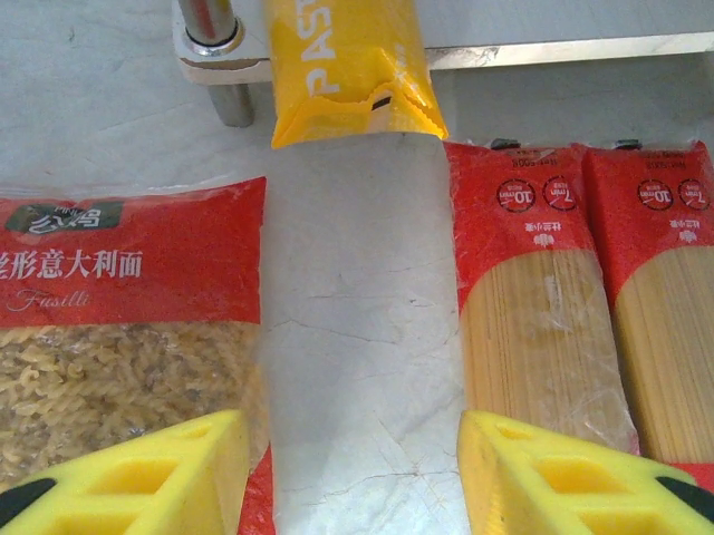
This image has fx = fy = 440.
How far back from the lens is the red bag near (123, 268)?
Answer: 20.1 cm.
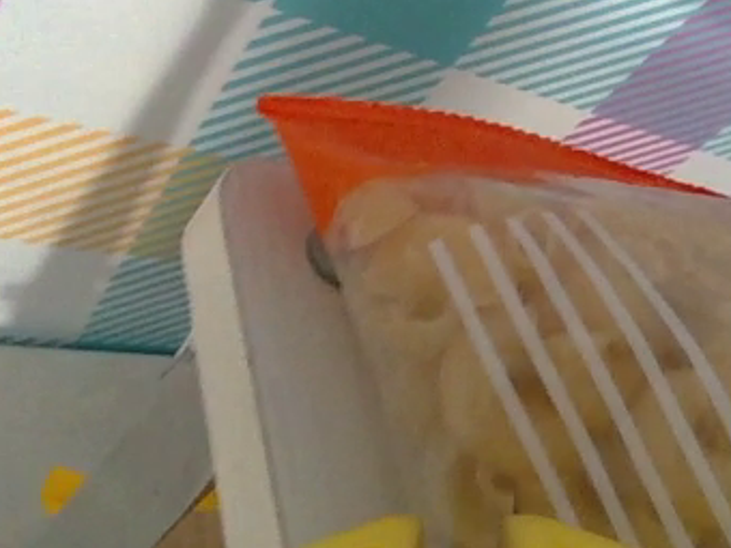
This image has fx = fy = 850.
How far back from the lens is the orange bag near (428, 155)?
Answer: 15.2 cm.
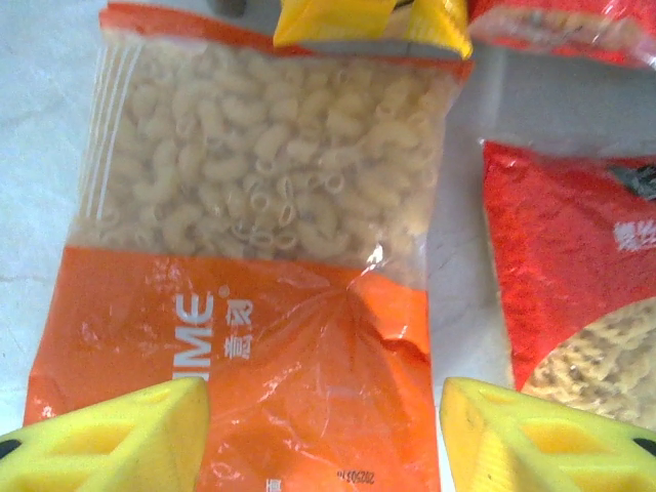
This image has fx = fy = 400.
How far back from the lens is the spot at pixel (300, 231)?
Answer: 17.5 cm.
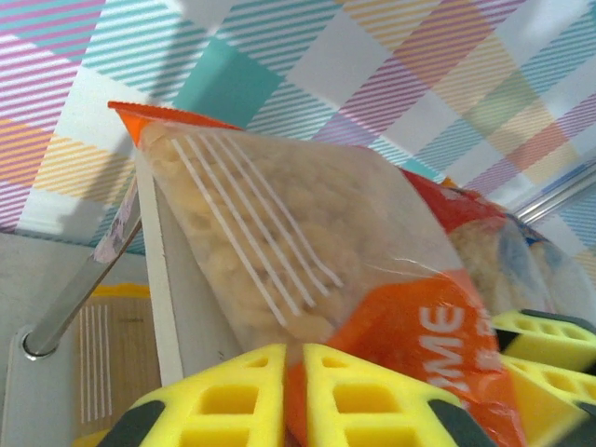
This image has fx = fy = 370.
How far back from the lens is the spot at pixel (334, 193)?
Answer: 15.5 cm.
